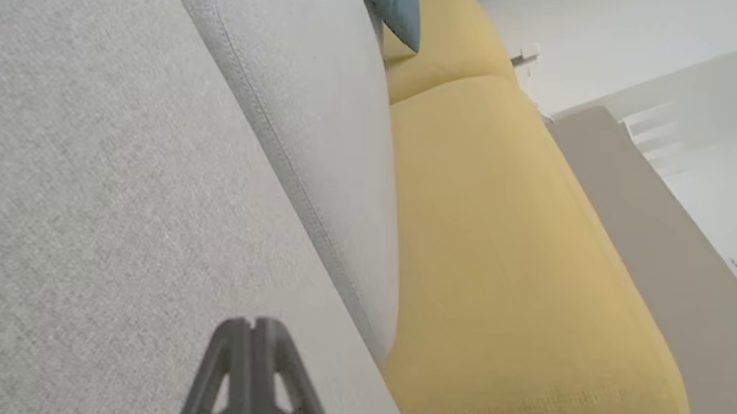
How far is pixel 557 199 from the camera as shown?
113.9cm

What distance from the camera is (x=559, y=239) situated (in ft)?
3.36

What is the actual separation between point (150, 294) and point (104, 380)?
4.7 centimetres

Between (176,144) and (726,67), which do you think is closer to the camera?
(176,144)

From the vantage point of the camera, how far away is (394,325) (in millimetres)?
869

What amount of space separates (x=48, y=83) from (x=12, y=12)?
0.03 metres

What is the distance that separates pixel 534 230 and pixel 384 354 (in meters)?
0.37

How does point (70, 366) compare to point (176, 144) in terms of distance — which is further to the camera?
point (176, 144)

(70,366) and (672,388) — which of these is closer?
(70,366)

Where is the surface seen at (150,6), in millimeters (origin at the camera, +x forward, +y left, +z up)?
(336, 123, 114)

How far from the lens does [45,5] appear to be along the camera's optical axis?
0.23m

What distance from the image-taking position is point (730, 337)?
44.71 inches

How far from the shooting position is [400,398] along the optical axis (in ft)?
2.75

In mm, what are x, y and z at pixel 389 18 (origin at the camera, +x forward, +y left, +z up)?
(1826, -49, 533)

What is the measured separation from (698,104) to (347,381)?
1.91m

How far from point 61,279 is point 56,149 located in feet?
0.17

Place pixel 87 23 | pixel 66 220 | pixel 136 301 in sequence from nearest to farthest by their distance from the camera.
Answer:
pixel 66 220 < pixel 136 301 < pixel 87 23

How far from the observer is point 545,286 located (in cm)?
93.5

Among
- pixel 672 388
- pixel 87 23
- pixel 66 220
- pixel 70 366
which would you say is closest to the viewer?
pixel 70 366

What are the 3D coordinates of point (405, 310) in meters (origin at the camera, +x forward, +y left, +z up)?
(0.975, -0.057, -0.167)

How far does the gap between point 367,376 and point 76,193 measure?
34.4 cm

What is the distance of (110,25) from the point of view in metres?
0.28

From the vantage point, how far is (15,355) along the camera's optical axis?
0.514 ft
